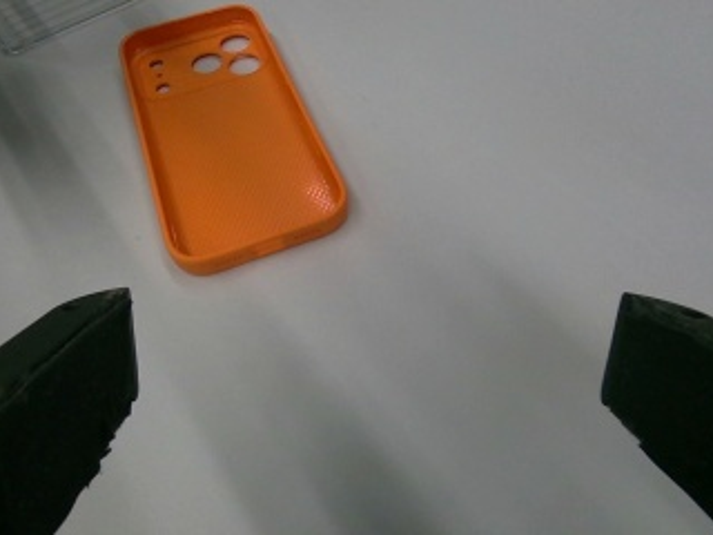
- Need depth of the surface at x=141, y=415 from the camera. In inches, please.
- 6.3 in
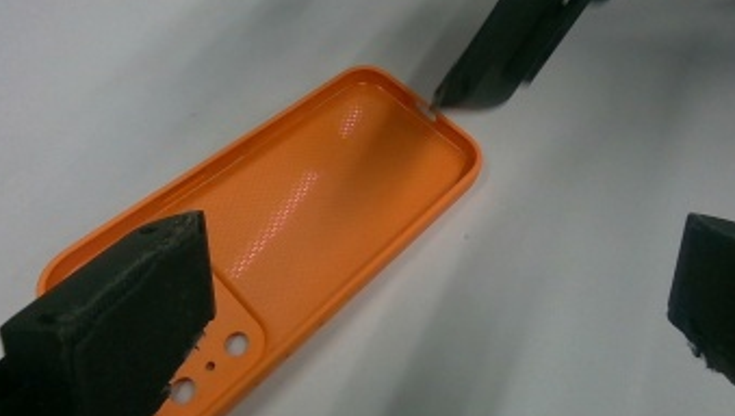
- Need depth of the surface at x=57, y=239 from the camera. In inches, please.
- 7.1 in
